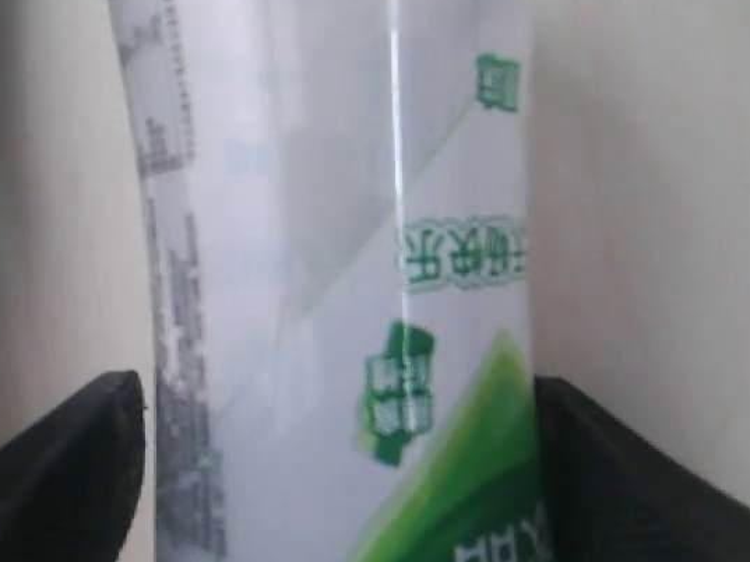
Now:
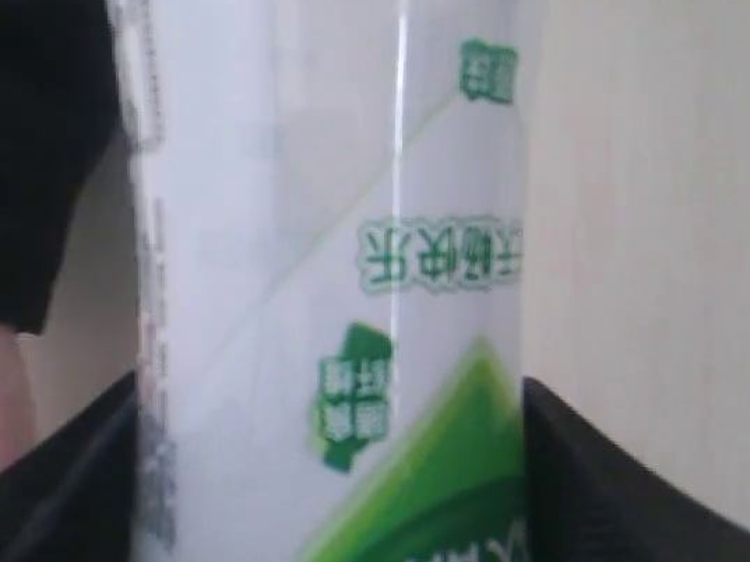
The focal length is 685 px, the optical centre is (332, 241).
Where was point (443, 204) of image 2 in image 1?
moved
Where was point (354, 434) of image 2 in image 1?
moved
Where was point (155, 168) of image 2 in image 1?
moved
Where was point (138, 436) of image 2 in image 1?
on the gripper
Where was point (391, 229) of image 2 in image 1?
moved
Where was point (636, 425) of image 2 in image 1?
[717, 348]
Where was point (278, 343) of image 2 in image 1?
moved
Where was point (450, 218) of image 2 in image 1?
moved
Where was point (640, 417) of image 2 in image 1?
[722, 334]
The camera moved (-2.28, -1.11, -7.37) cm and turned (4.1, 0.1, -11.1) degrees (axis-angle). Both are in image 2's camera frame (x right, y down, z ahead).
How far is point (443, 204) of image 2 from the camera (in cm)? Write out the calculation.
Match in image 1: it moved, so can't triangulate
Estimated depth ≈ 7.9 cm
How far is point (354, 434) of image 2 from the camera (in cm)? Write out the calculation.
Match in image 1: it moved, so can't triangulate
Estimated depth ≈ 7.5 cm
